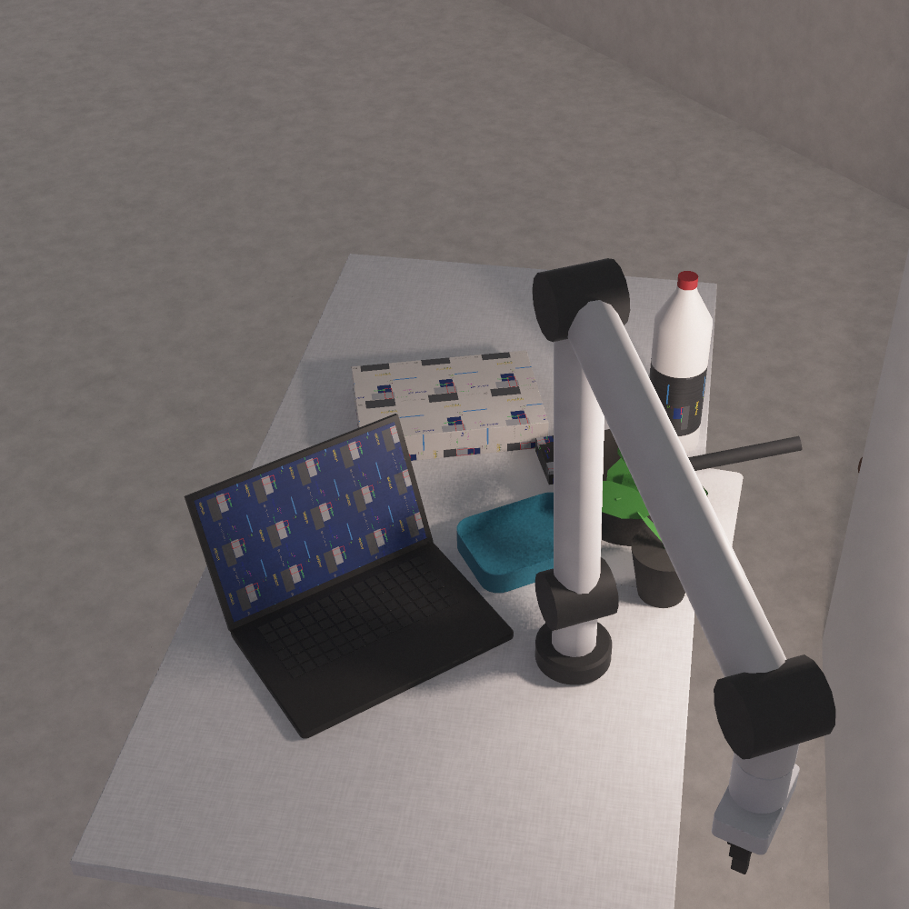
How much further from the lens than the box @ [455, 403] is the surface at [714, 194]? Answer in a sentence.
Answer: The gap is 8.3 feet.
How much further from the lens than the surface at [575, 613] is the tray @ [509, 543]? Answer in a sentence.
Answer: The gap is 1.0 feet.
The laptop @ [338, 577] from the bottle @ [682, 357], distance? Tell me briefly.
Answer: Roughly 2.0 feet.
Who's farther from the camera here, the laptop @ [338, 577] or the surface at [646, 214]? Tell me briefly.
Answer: the surface at [646, 214]
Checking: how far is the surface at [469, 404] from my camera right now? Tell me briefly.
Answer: 7.4 feet or so.
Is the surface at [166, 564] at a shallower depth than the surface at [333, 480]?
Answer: No
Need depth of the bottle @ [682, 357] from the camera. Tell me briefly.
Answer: Roughly 6.9 feet from the viewpoint.
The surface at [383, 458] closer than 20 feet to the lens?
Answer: Yes
